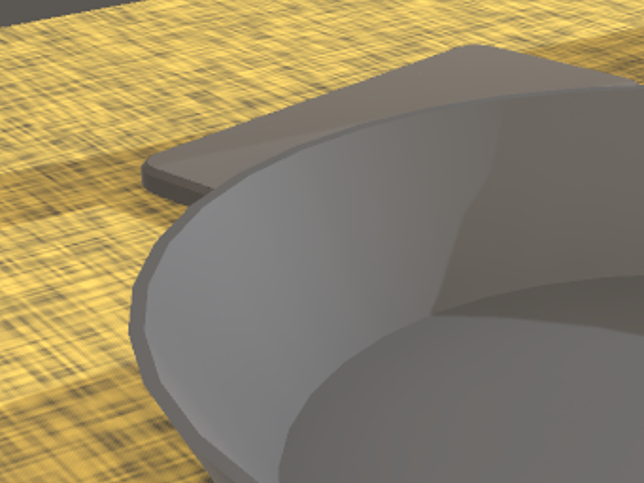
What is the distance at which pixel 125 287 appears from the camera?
45.2cm

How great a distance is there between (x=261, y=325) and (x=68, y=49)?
0.946ft

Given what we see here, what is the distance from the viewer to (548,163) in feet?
1.451

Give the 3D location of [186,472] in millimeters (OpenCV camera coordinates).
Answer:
(-28, 48, 367)

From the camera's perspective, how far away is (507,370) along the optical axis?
0.396m

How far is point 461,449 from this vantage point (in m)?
0.365

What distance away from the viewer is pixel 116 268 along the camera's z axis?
463 mm

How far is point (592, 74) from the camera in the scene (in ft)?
1.893

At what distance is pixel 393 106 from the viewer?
552 mm

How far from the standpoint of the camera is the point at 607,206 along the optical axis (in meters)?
0.443

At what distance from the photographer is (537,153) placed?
1.450 feet

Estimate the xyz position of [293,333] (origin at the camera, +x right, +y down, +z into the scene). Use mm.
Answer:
(-6, 20, 391)

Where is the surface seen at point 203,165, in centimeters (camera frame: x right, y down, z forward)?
(-3.4, -2.2, 50.8)
